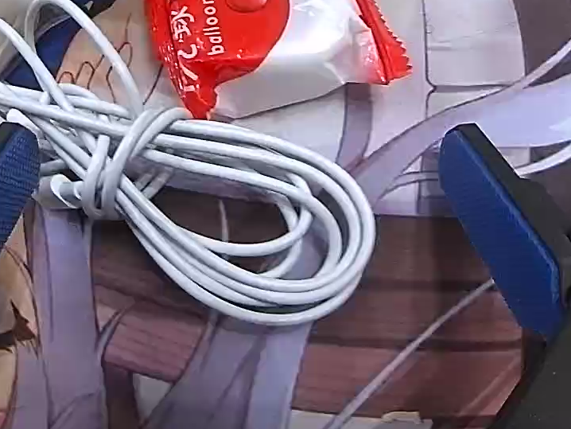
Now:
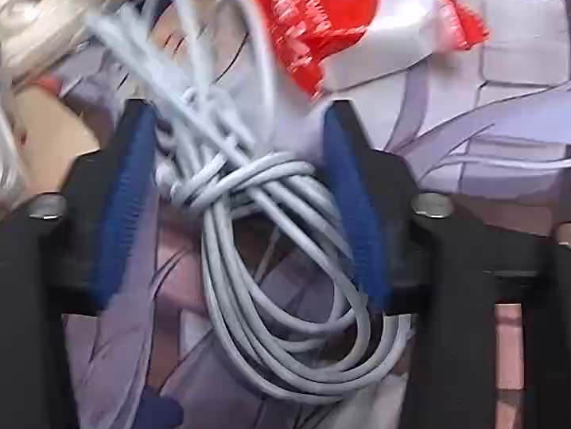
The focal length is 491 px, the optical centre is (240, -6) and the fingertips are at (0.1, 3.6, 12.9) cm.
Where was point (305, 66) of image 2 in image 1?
[194, 94]
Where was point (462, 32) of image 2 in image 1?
[379, 56]
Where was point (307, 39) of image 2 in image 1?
[197, 64]
